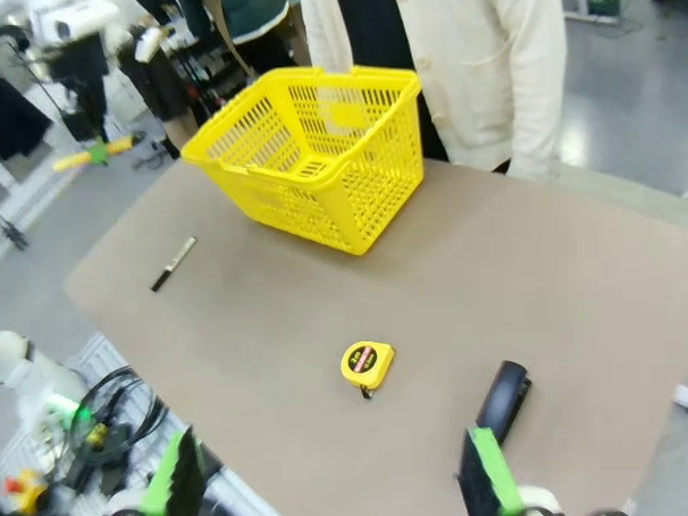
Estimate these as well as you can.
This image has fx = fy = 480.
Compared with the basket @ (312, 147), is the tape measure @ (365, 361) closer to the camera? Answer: Yep.
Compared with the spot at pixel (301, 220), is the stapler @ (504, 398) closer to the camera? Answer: Yep.
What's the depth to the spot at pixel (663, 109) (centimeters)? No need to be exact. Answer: Around 185 centimeters.
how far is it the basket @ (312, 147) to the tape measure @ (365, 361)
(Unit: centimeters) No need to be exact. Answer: Around 48 centimeters.
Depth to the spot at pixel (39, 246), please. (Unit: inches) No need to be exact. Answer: Around 132 inches.
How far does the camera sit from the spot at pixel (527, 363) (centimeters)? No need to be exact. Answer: Around 53 centimeters.
